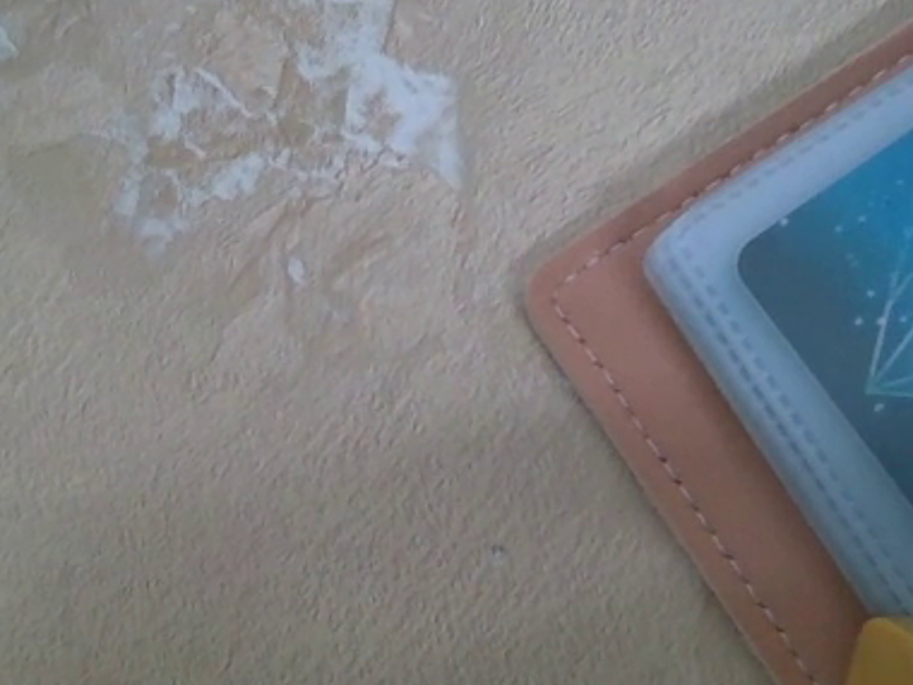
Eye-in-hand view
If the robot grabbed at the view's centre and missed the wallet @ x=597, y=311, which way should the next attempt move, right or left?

Right.

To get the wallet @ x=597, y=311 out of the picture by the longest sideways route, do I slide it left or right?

Left.

